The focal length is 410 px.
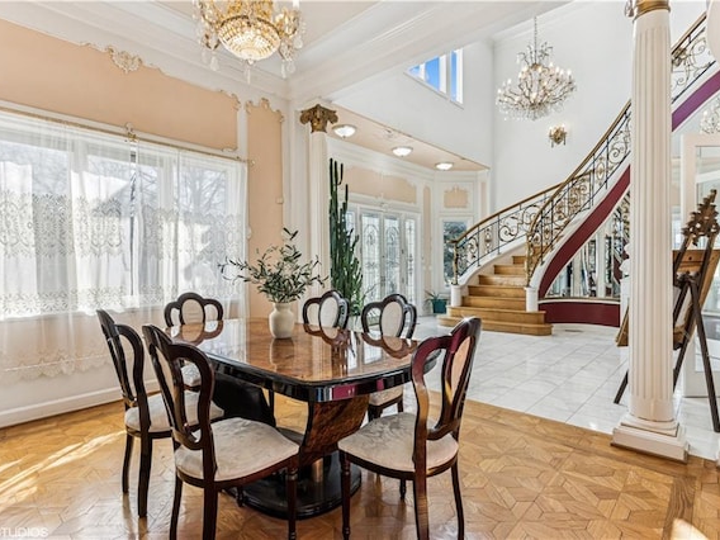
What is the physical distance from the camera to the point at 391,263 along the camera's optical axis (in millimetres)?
8381

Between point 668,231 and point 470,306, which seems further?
point 470,306

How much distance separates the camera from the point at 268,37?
254cm

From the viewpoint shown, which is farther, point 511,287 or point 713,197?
point 511,287

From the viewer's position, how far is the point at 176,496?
66.5 inches

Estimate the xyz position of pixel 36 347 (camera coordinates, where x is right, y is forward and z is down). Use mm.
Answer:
(-2531, 3129, 608)

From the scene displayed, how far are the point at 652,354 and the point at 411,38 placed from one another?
10.7ft

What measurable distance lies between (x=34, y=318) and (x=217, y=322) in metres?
1.41

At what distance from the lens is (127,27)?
11.8 ft

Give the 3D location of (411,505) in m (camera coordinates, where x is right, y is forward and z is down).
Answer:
(0.26, 2.06, 1.19)

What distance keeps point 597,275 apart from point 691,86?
298cm

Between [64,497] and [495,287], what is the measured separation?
22.7 ft

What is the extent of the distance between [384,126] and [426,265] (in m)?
3.79

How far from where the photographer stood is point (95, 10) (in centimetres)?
337

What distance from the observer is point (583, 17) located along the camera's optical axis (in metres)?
8.69

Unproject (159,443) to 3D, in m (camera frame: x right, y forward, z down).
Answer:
(-1.37, 2.74, 1.18)

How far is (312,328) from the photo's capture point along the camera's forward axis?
9.39 feet

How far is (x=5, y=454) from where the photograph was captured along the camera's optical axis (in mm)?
2600

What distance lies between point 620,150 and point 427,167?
11.8ft

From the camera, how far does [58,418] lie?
126 inches

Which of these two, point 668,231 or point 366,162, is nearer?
point 668,231

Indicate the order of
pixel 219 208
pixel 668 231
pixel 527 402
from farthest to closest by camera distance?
1. pixel 219 208
2. pixel 527 402
3. pixel 668 231

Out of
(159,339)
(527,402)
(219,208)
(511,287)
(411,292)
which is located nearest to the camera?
(159,339)
